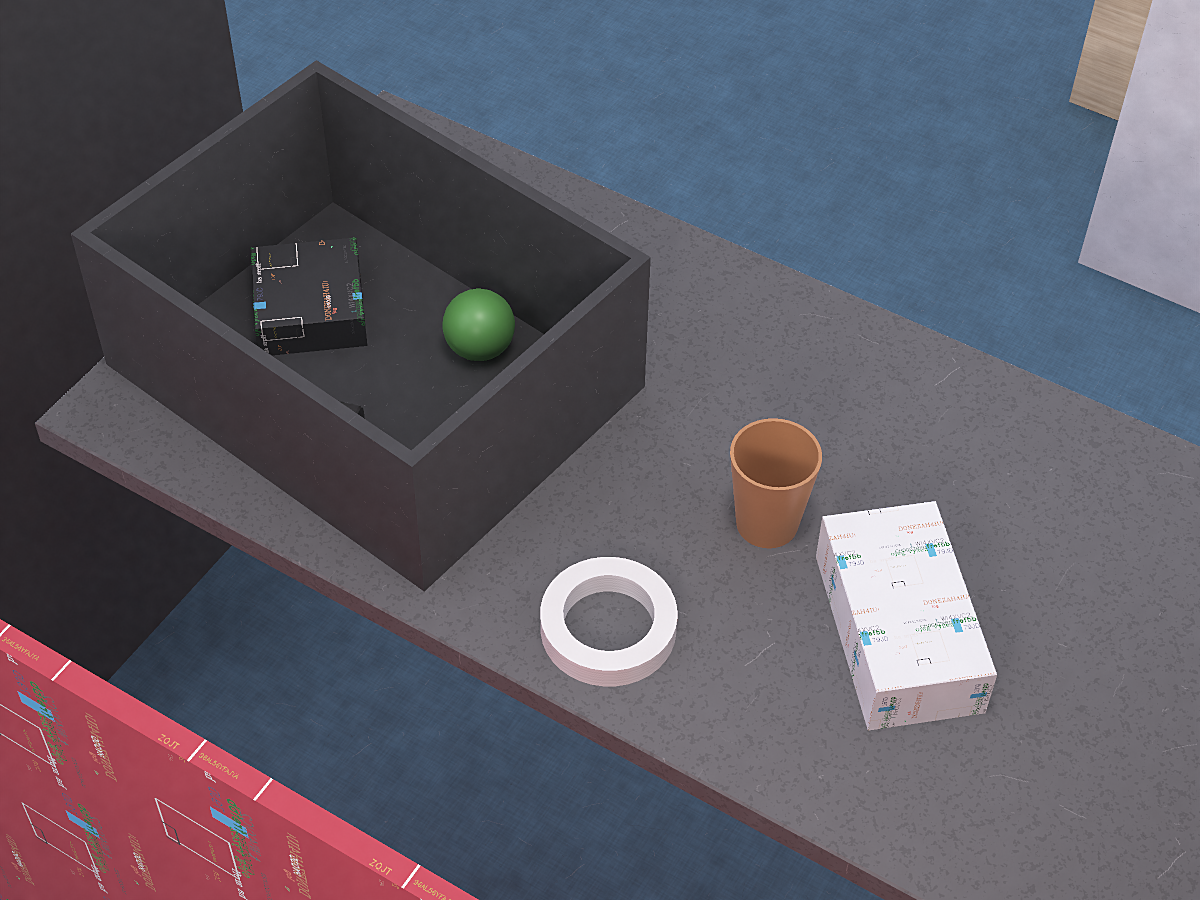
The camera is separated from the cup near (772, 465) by 1.72 m.
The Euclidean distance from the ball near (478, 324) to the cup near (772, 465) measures 0.30 m.
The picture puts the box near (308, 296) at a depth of 1.84 m.
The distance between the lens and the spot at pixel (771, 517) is 1.67 m.
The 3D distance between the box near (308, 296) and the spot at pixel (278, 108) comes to 0.17 m.
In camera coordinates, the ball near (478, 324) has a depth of 1.79 m.
